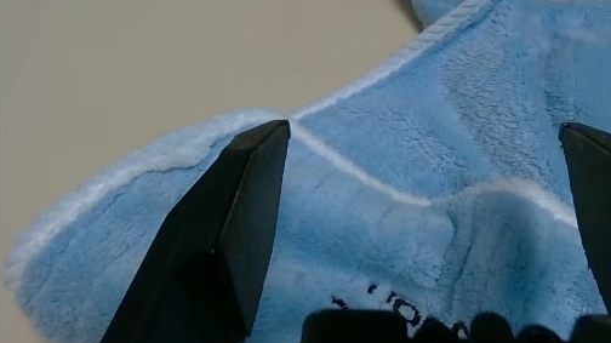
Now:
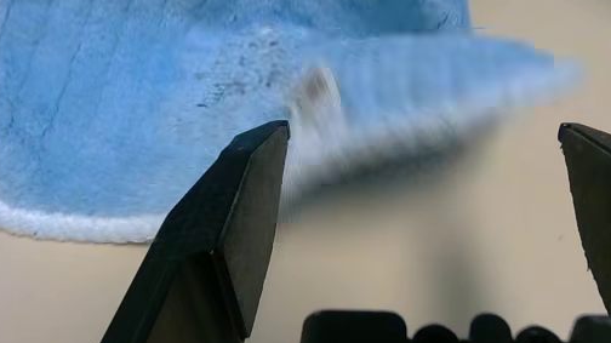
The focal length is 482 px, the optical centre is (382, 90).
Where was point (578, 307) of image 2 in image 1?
out of view
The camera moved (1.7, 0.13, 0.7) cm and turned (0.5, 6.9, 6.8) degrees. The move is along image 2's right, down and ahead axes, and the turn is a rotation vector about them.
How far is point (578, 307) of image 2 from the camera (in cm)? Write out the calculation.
In image 1: out of view, so can't triangulate
Depth by eye: about 19.5 cm
